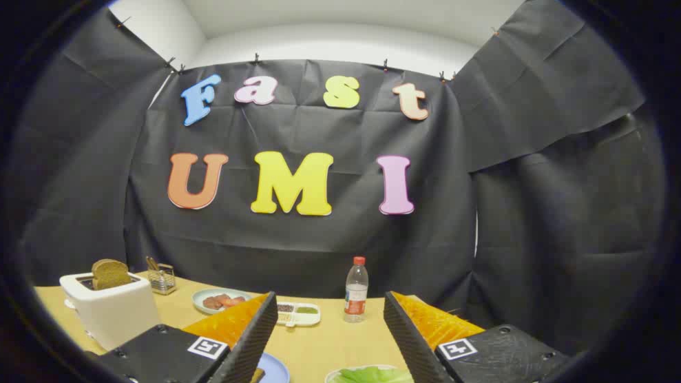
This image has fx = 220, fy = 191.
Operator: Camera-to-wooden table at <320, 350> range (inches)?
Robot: about 14 inches
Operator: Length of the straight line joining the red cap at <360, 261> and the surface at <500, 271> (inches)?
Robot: about 26 inches
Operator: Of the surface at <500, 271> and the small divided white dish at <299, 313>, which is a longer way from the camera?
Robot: the surface at <500, 271>
